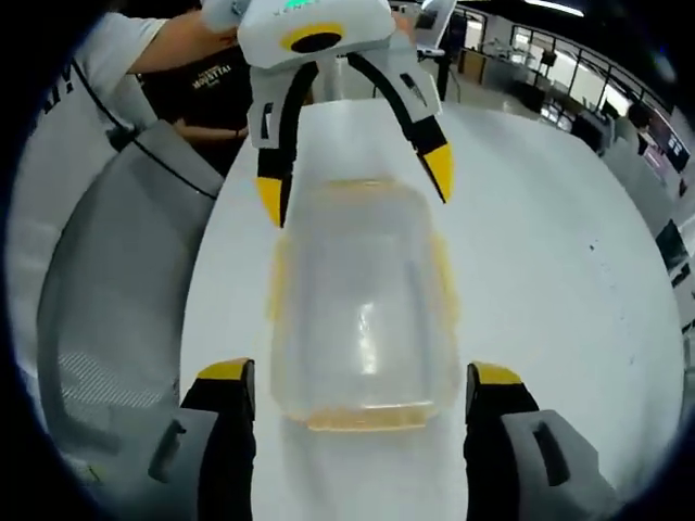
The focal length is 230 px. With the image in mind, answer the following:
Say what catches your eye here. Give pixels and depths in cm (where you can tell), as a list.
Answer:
- container [358,304]: 21.0 cm
- chair [109,294]

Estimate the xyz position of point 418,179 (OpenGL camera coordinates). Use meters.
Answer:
(0.085, 0.118, -0.297)

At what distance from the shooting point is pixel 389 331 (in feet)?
0.643

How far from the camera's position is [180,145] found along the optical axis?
0.786 ft

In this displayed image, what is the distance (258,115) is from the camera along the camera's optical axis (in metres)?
0.123

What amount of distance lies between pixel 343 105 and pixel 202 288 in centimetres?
49.6

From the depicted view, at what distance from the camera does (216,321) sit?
205 mm

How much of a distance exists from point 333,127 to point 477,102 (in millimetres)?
3375

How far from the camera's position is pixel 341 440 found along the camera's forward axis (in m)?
0.149

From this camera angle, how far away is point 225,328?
20.2 cm

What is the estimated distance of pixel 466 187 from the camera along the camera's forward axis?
0.289 metres

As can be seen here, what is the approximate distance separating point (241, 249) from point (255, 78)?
19.4 cm

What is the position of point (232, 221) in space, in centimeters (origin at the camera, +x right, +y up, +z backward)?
(-16.8, 5.8, -27.5)

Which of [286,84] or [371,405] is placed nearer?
[286,84]

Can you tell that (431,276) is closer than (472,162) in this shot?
Yes

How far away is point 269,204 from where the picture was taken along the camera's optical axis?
0.166 meters

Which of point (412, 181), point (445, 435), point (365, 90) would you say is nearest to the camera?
point (445, 435)

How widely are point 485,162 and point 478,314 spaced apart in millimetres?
279
